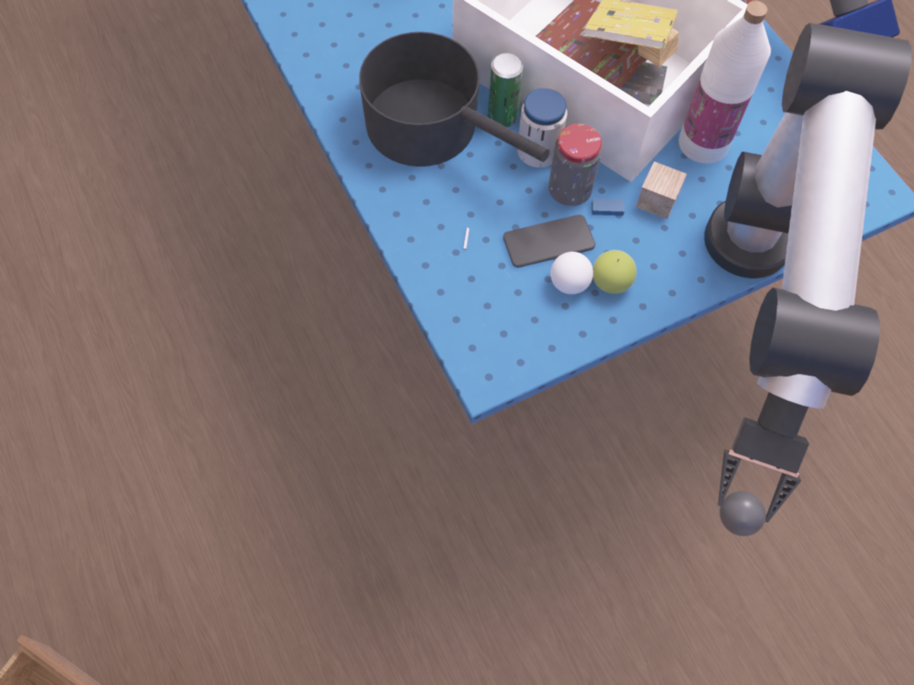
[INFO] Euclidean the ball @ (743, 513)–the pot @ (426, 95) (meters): 0.93
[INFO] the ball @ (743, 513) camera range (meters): 1.17
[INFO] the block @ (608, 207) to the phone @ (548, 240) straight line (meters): 0.12
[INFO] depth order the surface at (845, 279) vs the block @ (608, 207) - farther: block @ (608, 207)
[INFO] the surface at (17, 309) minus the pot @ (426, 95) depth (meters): 0.52
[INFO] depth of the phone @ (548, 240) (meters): 1.55
